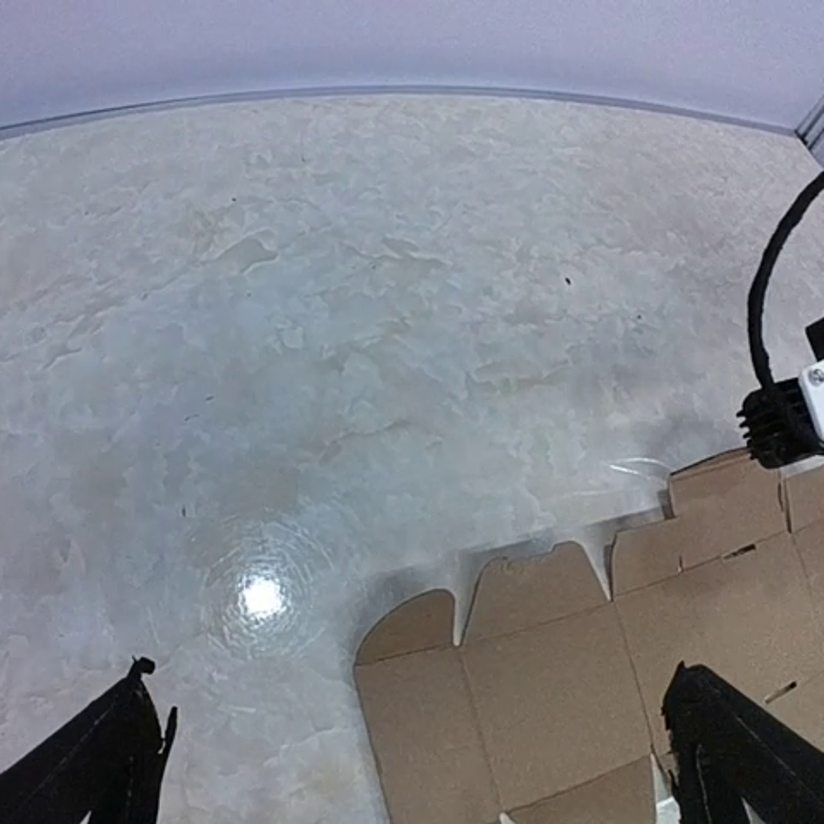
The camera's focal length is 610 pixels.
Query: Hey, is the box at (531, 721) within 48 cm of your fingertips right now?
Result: Yes
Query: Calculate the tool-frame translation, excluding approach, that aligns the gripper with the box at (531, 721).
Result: Right by 7.0 cm and down by 20.1 cm
